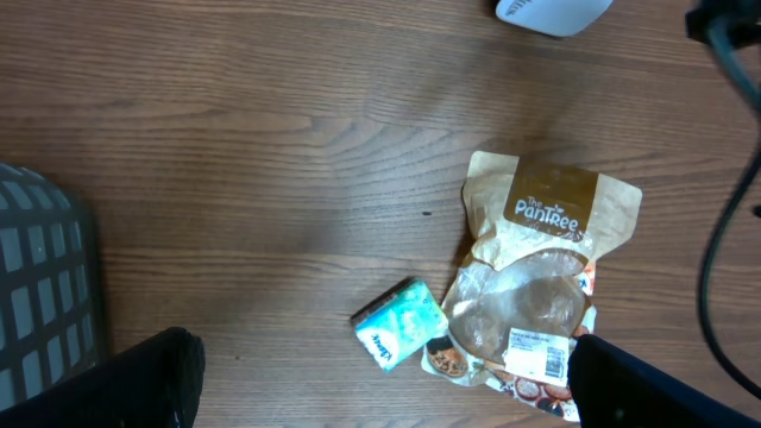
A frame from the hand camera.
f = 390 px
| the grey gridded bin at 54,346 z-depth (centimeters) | 23 |
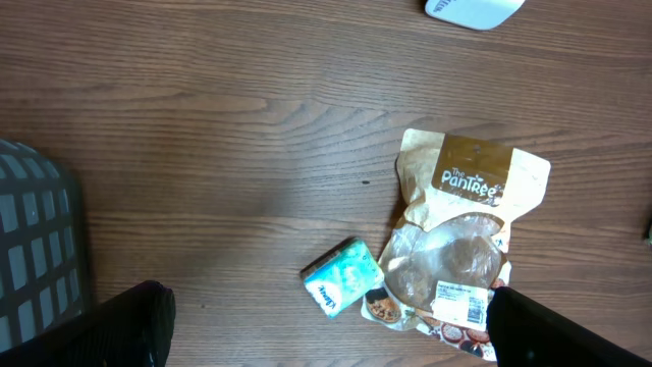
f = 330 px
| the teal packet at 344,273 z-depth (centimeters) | 34 |
